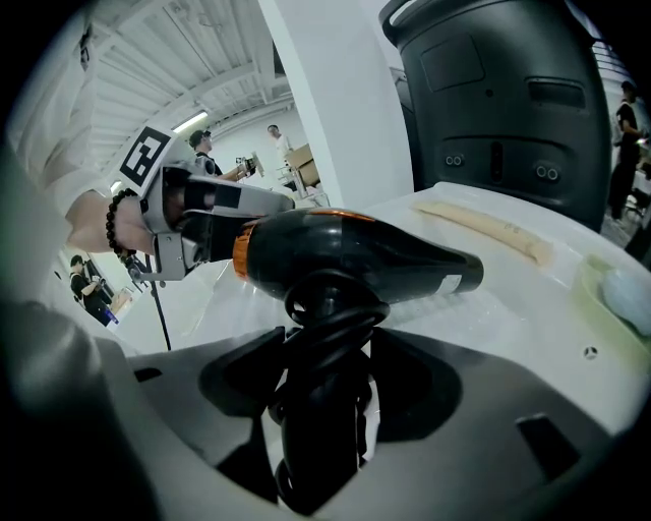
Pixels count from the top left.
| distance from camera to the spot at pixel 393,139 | 34.1 centimetres. |
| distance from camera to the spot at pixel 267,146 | 300.5 centimetres. |
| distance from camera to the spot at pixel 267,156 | 306.7 centimetres. |
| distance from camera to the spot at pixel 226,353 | 6.2 centimetres. |
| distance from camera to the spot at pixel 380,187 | 39.7 centimetres. |
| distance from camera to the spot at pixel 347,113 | 28.8 centimetres. |
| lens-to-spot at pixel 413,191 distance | 42.9 centimetres. |
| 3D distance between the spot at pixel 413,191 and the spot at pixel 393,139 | 17.0 centimetres. |
